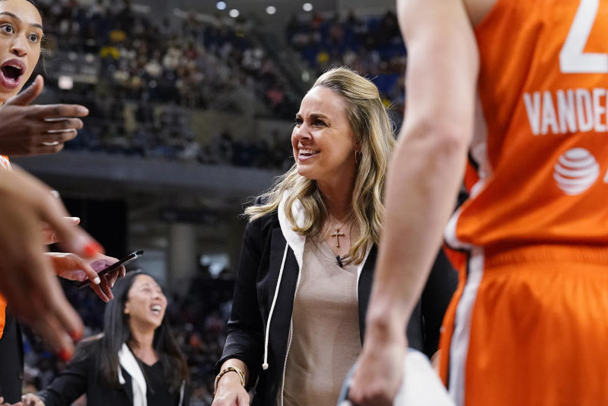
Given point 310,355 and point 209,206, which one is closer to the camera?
point 310,355

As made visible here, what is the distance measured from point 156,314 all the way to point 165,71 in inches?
552

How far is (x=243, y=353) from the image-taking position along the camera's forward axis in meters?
2.96

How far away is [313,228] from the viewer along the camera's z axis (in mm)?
3093

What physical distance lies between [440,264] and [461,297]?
128cm

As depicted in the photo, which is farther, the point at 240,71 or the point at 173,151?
the point at 240,71

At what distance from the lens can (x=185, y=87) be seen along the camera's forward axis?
18.8 metres

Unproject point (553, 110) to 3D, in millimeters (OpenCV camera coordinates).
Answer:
(487, -180, 1645)

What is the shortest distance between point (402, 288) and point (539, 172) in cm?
39

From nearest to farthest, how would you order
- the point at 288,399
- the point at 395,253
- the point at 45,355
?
the point at 395,253 → the point at 288,399 → the point at 45,355

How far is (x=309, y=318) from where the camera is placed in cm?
291

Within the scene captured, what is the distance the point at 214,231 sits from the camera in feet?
82.4

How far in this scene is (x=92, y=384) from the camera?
5.26m

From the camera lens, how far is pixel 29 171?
15.8 meters

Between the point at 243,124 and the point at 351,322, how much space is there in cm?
1734

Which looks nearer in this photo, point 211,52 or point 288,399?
point 288,399

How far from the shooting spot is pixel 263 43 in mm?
23360

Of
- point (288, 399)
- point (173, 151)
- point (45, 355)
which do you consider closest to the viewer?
point (288, 399)

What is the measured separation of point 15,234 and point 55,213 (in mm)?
57

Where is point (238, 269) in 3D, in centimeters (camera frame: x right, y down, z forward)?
(-25, 25, 321)

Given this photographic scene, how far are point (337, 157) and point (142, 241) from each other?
71.1ft

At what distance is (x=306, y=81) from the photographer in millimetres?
22008

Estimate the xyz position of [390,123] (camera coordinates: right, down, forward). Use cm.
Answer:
(35, -32, 340)
